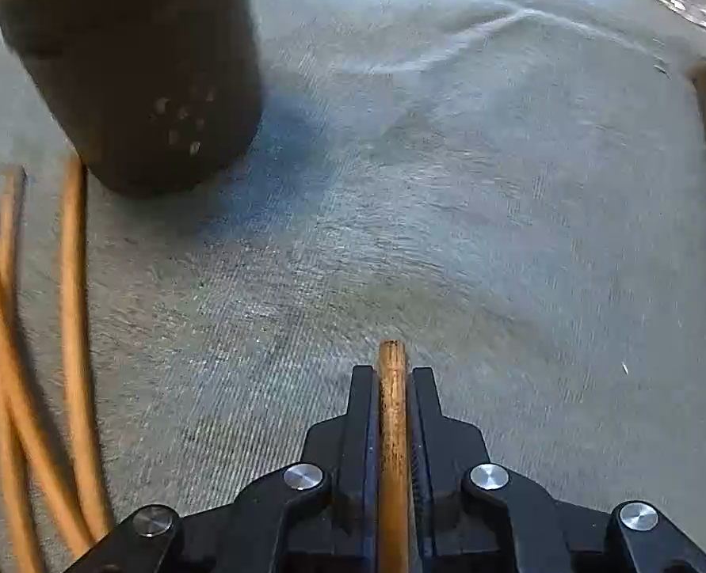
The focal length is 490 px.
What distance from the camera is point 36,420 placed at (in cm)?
12.2

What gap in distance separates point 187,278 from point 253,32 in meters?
0.079

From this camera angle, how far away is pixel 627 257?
144mm

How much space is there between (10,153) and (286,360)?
14.8 centimetres

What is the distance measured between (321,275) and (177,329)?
4.5 cm

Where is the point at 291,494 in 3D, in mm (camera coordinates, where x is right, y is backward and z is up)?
(-10, -75, -34)

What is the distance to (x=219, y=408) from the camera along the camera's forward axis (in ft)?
0.417

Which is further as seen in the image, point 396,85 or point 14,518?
point 396,85

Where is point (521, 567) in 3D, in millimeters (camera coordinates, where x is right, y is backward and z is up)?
(22, -56, -39)

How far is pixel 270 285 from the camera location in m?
0.141

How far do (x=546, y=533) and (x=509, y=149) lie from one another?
132 millimetres

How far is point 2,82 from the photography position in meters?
0.178

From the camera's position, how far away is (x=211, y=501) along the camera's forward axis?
0.117 m

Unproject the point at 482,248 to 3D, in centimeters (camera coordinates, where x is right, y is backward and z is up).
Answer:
(3.9, -14.6, 1.2)

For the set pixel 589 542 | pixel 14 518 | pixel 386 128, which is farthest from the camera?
pixel 386 128

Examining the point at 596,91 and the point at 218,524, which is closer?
the point at 218,524

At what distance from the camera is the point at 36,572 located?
0.104m

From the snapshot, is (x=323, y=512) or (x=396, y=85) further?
(x=396, y=85)

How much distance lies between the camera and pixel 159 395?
128 millimetres

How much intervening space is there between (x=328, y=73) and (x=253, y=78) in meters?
0.040

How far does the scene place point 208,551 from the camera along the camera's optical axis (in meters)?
0.067

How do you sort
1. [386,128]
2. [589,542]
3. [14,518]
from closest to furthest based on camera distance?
[589,542] → [14,518] → [386,128]

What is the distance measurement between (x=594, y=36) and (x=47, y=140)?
24.8 cm
